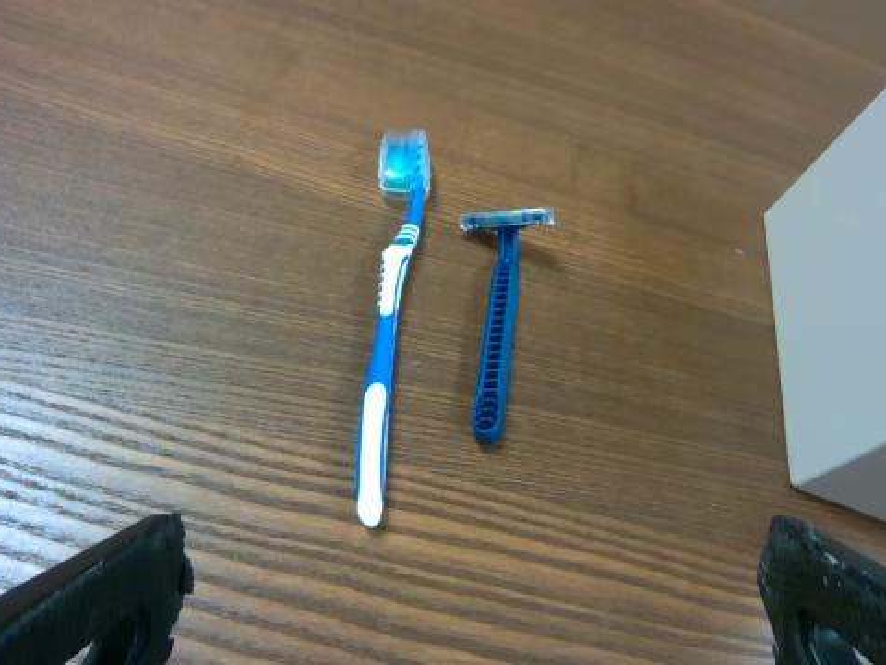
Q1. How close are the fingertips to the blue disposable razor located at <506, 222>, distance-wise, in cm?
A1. 20.1cm

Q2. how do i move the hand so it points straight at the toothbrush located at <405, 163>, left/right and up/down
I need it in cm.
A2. 3.4cm left, 2.0cm up

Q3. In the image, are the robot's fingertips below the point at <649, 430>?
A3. yes

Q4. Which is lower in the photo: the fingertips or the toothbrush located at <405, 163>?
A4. the fingertips

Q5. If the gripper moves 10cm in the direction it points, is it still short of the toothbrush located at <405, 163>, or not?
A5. yes

